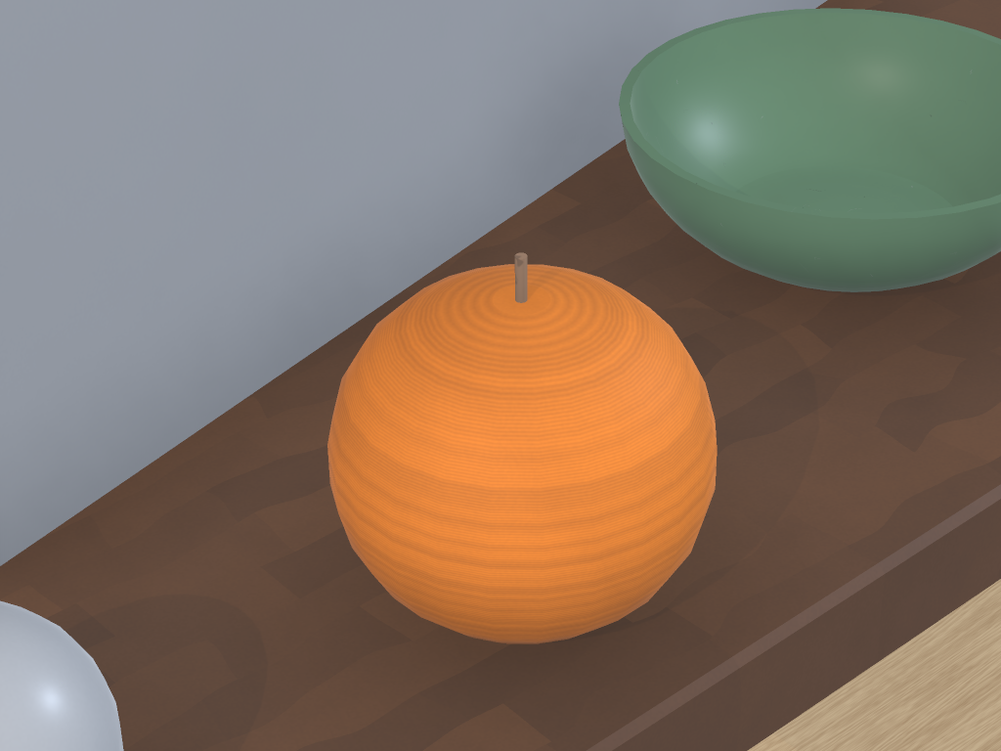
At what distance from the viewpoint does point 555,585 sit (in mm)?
452

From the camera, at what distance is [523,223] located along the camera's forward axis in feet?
2.101

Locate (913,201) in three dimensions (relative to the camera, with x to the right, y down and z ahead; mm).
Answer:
(115, -48, 640)

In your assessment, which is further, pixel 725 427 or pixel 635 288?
pixel 635 288

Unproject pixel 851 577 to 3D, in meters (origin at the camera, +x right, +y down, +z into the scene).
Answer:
(0.077, 0.044, 0.507)

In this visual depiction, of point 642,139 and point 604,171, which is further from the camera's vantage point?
point 604,171

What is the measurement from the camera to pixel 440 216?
24.19 inches

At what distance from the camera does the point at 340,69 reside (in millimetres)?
558

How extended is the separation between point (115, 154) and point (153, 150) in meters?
0.012

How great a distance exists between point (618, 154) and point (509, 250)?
0.210 ft

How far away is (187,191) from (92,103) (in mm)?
41

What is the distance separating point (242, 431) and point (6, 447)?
0.232ft

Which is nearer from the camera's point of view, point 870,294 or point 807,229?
point 807,229

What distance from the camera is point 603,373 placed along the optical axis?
45.1 cm

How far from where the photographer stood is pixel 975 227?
1.860ft

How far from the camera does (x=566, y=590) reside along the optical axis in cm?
45.4

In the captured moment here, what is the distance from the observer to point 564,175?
2.166 ft
